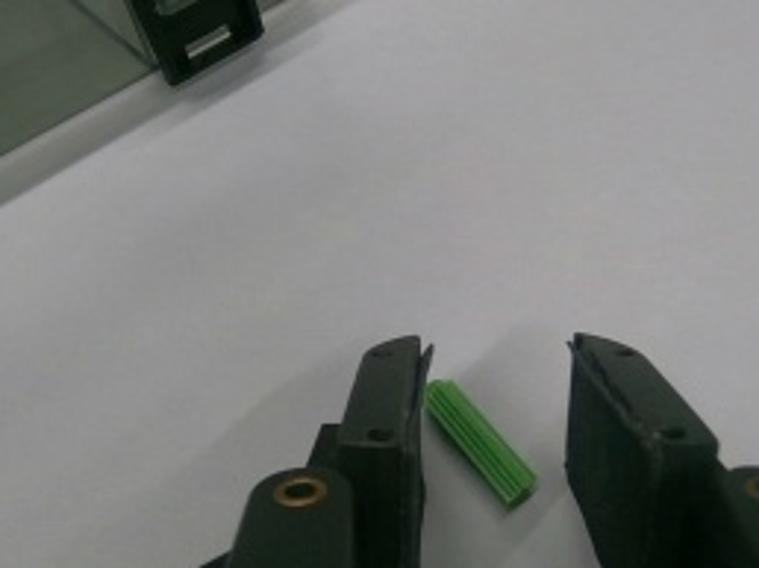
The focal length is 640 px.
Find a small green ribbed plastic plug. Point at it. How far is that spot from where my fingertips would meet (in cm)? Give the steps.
Where the fingertips would meet: pixel (484, 395), depth: about 11.4 cm
Small green ribbed plastic plug: pixel (475, 434), depth: about 11.4 cm
Forward = object depth - fingertip depth = 11.4 - 11.4 = 0.0 cm
Right of the fingertips: about -0.2 cm
Down from the fingertips: about 0.7 cm
Distance = sqrt(forward^2 + right^2 + down^2) = sqrt(0.0^2 + (-0.2)^2 + 0.7^2) = 0.7 cm
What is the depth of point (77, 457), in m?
0.11
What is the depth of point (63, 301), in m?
0.12
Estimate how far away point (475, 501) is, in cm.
11.1
